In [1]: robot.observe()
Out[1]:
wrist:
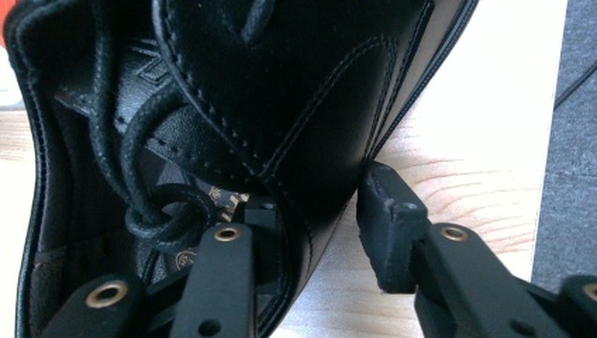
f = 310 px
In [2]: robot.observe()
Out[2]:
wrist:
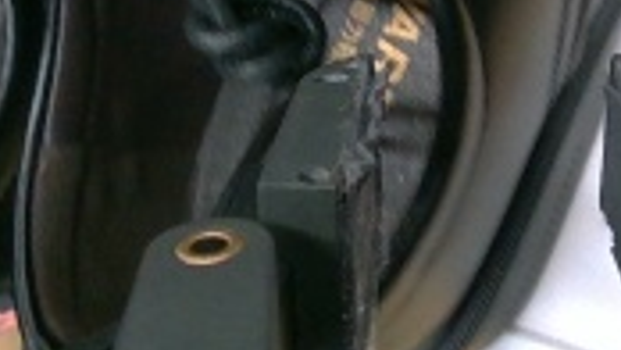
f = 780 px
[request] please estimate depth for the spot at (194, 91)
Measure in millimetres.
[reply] Depth: 176 millimeters.
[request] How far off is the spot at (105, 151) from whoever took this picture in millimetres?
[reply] Depth: 165 millimeters.
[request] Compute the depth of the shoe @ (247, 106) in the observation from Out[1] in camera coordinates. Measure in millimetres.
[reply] 76 millimeters or so.
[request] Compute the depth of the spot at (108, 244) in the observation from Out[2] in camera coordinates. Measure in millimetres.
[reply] 170 millimeters from the camera.
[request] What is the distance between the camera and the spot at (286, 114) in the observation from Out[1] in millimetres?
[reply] It's 83 millimeters away.
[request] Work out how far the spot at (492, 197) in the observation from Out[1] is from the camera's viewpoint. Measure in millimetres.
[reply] It's roughly 123 millimeters from the lens.
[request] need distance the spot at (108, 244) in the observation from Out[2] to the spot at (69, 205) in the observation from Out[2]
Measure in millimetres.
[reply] It's about 14 millimeters.
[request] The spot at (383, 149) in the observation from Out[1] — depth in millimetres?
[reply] Depth: 135 millimeters.
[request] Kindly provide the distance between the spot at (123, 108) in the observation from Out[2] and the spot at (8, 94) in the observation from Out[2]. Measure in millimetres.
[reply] Best guess: 21 millimeters.
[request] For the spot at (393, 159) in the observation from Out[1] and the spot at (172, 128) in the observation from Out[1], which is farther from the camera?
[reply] The spot at (393, 159) in the observation from Out[1] is more distant.
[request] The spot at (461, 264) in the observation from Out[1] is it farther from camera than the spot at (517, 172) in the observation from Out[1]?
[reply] no
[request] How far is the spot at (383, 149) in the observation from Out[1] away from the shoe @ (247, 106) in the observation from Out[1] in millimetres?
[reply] approx 78 millimeters
